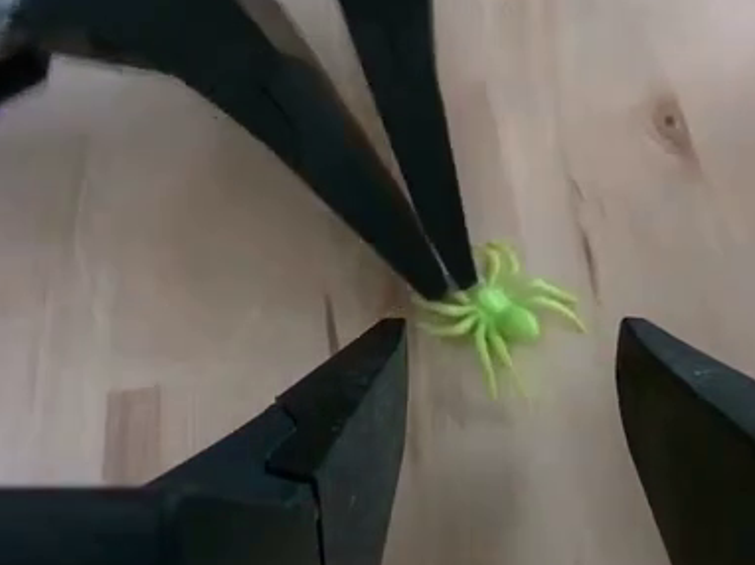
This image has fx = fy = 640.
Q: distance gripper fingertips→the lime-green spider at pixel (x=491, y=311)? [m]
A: about 0.021 metres
